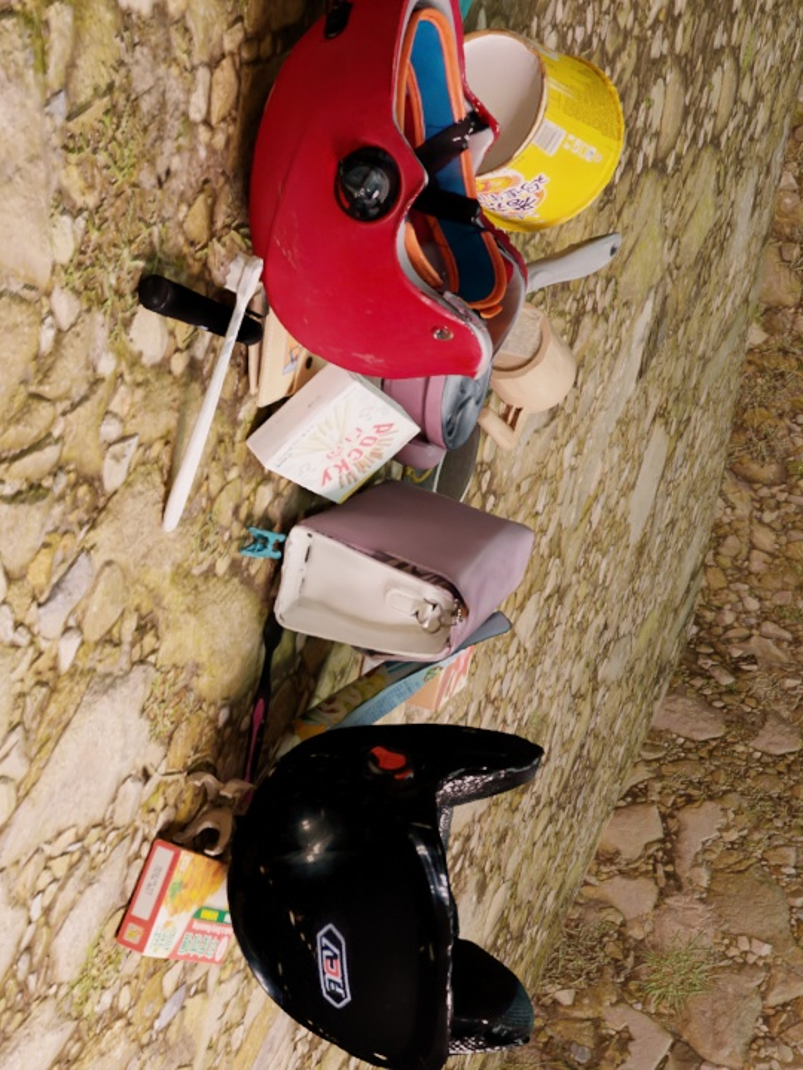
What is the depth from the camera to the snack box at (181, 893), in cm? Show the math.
Opposite edges: (202, 853), (164, 959)
Real size across the line of sight ≈ 8.4 cm
Size in the image = √((202 - 164)² + (959 - 853)²) = 113 px
Focal length ≈ 1360 px
Distance from the camera = focal length · real size / size in the image = 1360 · 8.4 / 113 = 101.1 cm
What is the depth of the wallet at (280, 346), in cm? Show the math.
Opposite edges: (265, 285), (273, 402)
Real size across the line of sight ≈ 7.8 cm
Size in the image = √((273 - 265)² + (402 - 285)²) = 117 px
Distance from the camera = focal length · real size / size in the image = 1360 · 7.8 / 117 = 90.7 cm
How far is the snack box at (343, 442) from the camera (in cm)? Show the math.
Opposite edges: (284, 478), (382, 389)
Real size across the line of sight ≈ 9.4 cm
Size in the image = √((382 - 284)² + (478 - 389)²) = 132 px
Distance from the camera = focal length · real size / size in the image = 1360 · 9.4 / 132 = 96.8 cm
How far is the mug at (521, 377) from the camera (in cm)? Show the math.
Opposite edges: (549, 318), (486, 434)
Real size across the line of sight ≈ 12.5 cm
Size in the image = √((549 - 486)² + (434 - 318)²) = 132 px
Distance from the camera = focal length · real size / size in the image = 1360 · 12.5 / 132 = 128.8 cm
